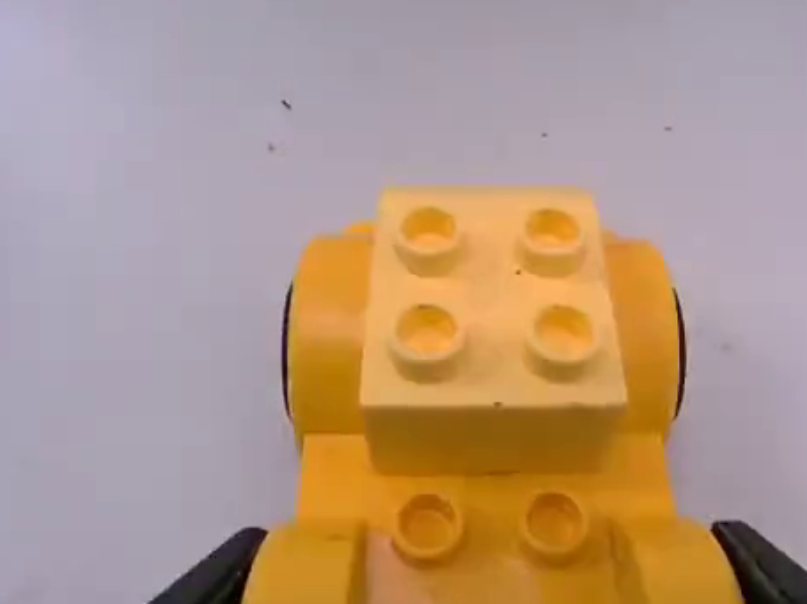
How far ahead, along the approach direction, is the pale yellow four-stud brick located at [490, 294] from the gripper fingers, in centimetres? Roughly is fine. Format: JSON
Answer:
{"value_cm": 1}
